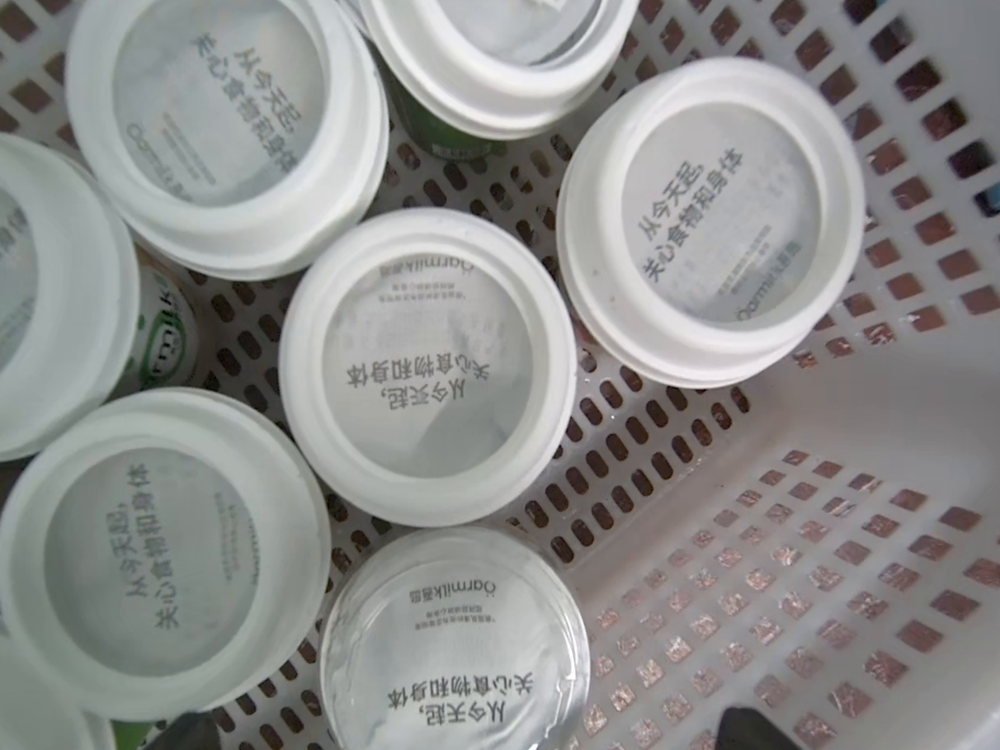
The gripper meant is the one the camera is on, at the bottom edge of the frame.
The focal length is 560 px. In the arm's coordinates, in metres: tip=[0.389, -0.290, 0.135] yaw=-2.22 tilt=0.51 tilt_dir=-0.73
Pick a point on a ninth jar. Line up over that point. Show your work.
Ninth jar: at (450, 669)
Where the gripper would land: (458, 628)
Gap right in the image ≈ -0.002 m
Gap up in the image ≈ -0.010 m
Image right, in the arm's axes = (cos(yaw), sin(yaw)) = (cos(-2.22), sin(-2.22)) = (-0.605, -0.797)
Image up, in the arm's axes = (-sin(yaw), cos(yaw)) = (0.797, -0.605)
Move = gap right × image right + gap up × image up = -0.002 × (-0.605, -0.797) + (-0.010) × (0.797, -0.605) = (-0.007, 0.008) m
Goal = tip + move = (0.389, -0.290) + (-0.007, 0.008) = (0.382, -0.282) m
Distance to move = √((-0.007)² + 0.008²) = 0.011 m
Lined up already (within 0.02 m)? 0.011 < 0.02, so yes
